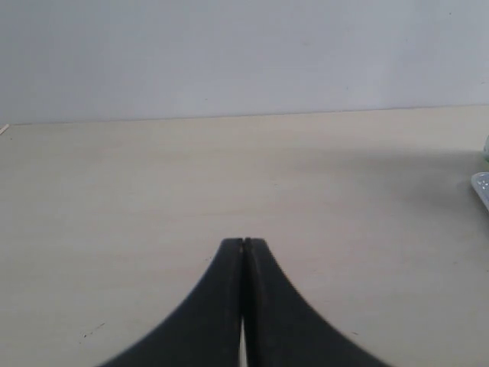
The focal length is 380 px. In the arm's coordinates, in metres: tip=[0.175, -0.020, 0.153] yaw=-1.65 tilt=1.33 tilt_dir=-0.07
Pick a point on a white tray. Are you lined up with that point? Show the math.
White tray: pixel (481, 187)
Spot straight below the gripper: below the image
Gap right in the image ≈ 0.278 m
Gap up in the image ≈ 0.282 m
Image right, in the arm's axes = (cos(yaw), sin(yaw)) = (cos(-1.65), sin(-1.65)) = (-0.079, -0.997)
Image up, in the arm's axes = (-sin(yaw), cos(yaw)) = (0.997, -0.079)
Move = gap right × image right + gap up × image up = 0.278 × (-0.079, -0.997) + 0.282 × (0.997, -0.079) = (0.259, -0.299) m
Target = tip + move = (0.175, -0.020) + (0.259, -0.299) = (0.434, -0.319) m
Distance to move = √(0.259² + (-0.299)²) = 0.396 m
Lined up (within 0.02 m)? 0.396 ≥ 0.02, so no
